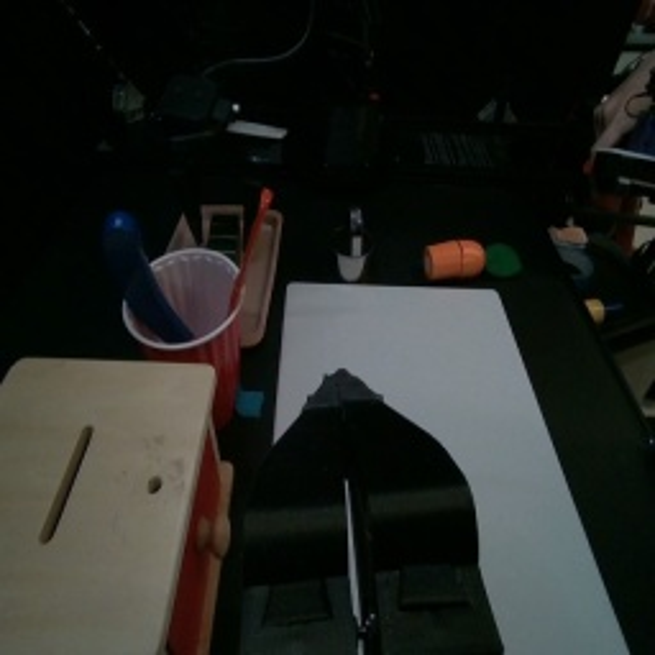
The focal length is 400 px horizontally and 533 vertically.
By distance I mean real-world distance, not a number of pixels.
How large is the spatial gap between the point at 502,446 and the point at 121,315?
1.402ft

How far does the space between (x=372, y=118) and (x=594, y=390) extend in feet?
1.42

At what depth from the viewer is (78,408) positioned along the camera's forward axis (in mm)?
252

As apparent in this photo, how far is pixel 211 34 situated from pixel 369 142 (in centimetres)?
35.3

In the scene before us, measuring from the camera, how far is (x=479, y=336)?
44.6 centimetres

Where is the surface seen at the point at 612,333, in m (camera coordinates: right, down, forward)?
(0.511, -0.001, 0.703)

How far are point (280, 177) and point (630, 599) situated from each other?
22.53 inches

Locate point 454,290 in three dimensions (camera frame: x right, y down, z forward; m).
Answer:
(0.156, -0.041, 0.489)

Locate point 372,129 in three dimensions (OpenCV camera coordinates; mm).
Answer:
(71, -249, 636)

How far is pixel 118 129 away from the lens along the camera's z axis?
0.74 metres

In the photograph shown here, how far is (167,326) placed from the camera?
0.33 m

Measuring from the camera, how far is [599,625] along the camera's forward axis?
0.28 metres

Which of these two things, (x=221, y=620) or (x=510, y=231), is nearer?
(x=221, y=620)

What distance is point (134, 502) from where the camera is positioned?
0.22m

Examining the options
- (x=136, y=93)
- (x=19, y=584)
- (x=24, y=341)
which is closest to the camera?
(x=19, y=584)

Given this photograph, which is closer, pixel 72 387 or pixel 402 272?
pixel 72 387

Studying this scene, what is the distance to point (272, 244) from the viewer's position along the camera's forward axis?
1.752 feet

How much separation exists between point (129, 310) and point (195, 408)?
101mm

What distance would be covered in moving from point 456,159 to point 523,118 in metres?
0.20

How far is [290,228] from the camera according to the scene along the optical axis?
22.13 inches

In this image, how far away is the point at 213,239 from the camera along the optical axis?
462 millimetres

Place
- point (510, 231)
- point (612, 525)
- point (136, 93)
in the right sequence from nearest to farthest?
1. point (612, 525)
2. point (510, 231)
3. point (136, 93)

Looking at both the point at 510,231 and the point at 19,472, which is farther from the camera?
the point at 510,231
